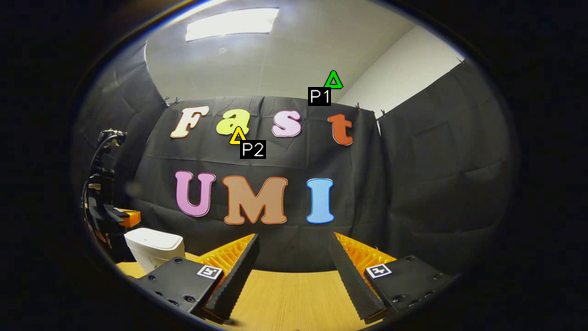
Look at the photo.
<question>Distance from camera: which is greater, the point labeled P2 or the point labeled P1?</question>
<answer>The point labeled P1</answer>
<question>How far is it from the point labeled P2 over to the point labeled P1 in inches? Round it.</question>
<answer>92 inches</answer>
